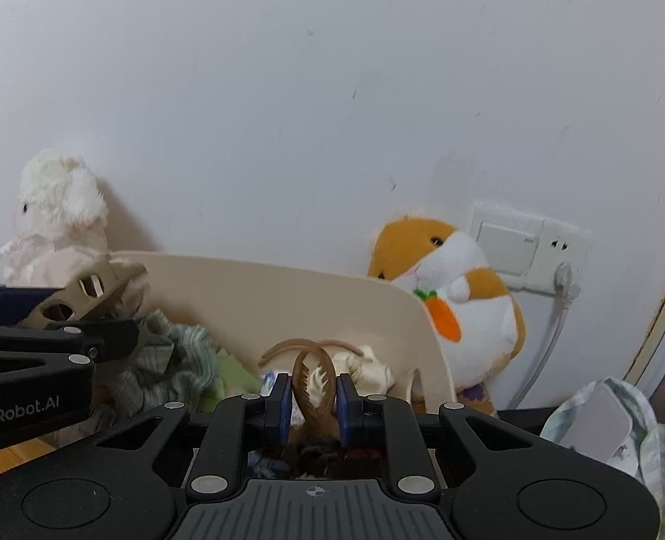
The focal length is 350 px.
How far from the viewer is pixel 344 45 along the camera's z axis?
11.17 inches

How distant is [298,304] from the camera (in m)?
0.290

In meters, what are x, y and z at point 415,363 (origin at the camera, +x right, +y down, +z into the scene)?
(0.059, 0.065, 0.237)

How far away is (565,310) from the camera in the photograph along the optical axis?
1.240 feet

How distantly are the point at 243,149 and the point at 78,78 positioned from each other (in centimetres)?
23.7

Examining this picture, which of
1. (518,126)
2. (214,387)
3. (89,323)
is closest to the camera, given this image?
(89,323)

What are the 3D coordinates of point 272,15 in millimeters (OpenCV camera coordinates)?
(-53, -248, 270)

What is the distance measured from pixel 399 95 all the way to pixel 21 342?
33.6cm

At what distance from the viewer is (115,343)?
12.9 cm

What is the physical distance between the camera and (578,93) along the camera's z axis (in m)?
0.281

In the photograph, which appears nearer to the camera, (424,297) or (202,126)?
(424,297)

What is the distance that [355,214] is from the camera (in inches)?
13.98

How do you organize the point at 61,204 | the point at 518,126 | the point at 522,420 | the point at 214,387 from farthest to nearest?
the point at 522,420 → the point at 518,126 → the point at 61,204 → the point at 214,387

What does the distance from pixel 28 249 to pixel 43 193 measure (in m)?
0.057

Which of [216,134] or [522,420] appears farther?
[522,420]

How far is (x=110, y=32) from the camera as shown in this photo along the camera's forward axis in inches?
10.41

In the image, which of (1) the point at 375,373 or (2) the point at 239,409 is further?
(1) the point at 375,373

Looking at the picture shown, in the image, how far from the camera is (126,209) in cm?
35.6

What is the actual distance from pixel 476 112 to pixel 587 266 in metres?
0.243

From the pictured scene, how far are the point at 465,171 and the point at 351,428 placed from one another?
1.009 ft

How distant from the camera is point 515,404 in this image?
0.430 metres

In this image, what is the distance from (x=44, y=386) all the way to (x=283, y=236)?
0.313 meters

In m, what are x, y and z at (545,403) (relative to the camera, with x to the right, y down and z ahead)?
(0.343, 0.202, 0.453)
